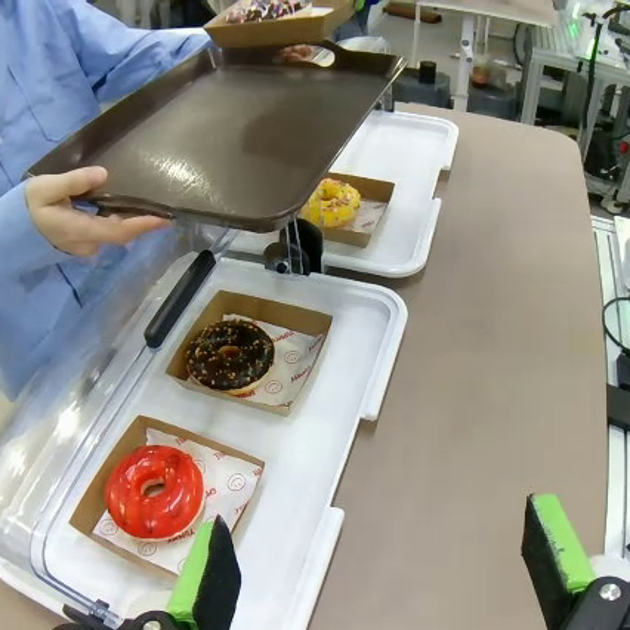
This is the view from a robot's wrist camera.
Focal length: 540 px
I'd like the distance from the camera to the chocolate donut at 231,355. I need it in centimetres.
Maybe 54.4 centimetres.
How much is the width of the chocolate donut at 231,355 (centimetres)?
It measures about 9.2 centimetres.
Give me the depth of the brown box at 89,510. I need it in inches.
Roughly 17.4 inches.
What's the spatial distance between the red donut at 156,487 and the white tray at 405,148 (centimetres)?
Close to 68.8 centimetres.
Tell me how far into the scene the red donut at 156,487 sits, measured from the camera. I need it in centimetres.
The depth is 45.5 centimetres.
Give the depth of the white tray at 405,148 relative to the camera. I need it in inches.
It's about 33.9 inches away.
